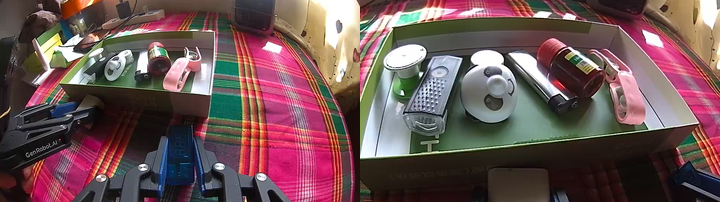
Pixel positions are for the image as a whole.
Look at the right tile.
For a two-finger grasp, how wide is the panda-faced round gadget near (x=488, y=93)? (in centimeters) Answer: Approx. 3.9cm.
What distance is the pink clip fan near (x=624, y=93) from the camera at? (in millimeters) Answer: Approx. 168mm.
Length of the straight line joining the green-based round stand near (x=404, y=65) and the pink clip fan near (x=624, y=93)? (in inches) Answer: Approx. 6.6in.
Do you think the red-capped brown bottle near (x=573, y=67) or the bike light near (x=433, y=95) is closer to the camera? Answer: The bike light.
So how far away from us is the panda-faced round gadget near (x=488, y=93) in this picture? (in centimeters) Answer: Approx. 15.3cm.
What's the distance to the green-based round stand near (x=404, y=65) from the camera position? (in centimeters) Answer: Approx. 14.4cm.
